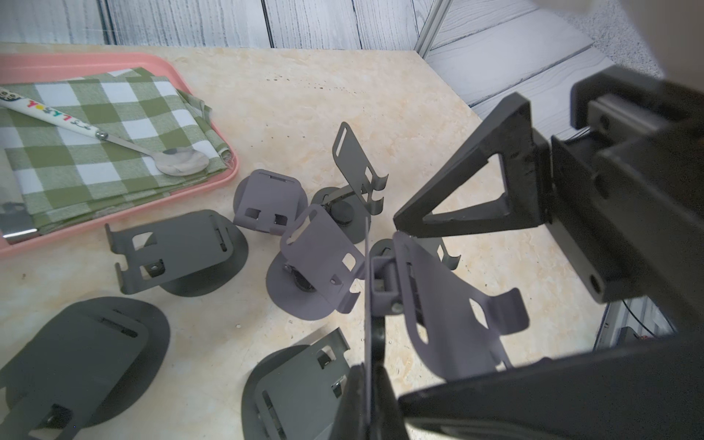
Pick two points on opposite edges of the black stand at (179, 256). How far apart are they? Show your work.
Actual span ≈ 6.8 cm
Edge pixels: (174, 218), (185, 296)
Apparent span = √((185 - 174)² + (296 - 218)²) = 79 px
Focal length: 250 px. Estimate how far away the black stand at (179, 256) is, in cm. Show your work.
Depth = focal length · actual span / apparent span = 250 · 6.8 / 79 = 21.5 cm
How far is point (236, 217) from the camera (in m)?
0.244
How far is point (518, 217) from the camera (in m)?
0.126
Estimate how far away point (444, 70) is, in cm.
68.6
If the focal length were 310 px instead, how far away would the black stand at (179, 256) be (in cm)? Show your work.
Depth = focal length · actual span / apparent span = 310 · 6.8 / 79 = 26.7 cm
